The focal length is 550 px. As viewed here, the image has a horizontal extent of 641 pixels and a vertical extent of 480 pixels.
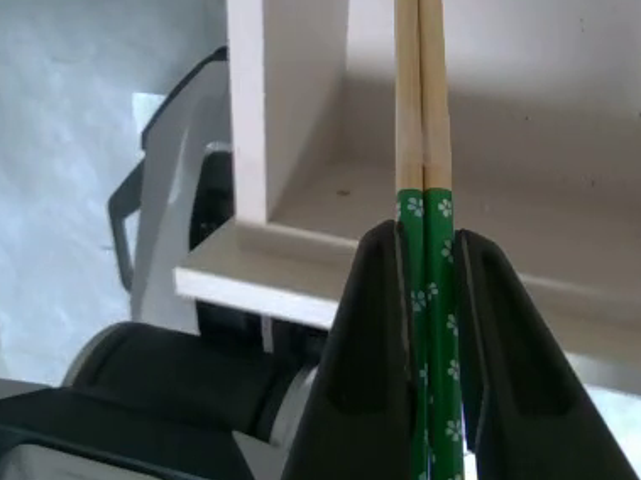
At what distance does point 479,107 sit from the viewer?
14.58 inches

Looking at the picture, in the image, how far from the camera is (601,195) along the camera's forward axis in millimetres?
369

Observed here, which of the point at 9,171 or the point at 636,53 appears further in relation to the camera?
the point at 9,171

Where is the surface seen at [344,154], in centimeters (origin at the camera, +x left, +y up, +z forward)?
(-1.8, 6.1, 40.0)

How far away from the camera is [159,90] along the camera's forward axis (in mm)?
842

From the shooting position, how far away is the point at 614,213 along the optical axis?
357 millimetres

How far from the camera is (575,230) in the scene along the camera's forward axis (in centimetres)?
33.4

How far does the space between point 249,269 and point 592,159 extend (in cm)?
24.2

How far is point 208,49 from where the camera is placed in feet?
2.556

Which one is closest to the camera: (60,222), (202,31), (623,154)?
(623,154)

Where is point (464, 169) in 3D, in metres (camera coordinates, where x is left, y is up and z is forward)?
(-0.104, 0.051, 0.393)

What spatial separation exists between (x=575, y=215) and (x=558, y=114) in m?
0.069

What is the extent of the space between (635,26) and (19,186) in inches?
40.62

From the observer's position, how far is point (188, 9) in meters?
0.761

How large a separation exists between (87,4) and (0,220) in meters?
0.497

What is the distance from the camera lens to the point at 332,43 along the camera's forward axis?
0.350 m

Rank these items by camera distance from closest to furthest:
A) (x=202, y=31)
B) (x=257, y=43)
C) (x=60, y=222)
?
1. (x=257, y=43)
2. (x=202, y=31)
3. (x=60, y=222)

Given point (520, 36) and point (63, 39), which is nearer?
point (520, 36)

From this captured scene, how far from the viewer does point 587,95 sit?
1.134 ft

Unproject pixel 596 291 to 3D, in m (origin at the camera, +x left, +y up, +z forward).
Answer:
(-0.143, -0.027, 0.271)

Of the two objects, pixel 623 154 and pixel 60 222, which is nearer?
pixel 623 154

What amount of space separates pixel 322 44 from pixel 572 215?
0.194 m
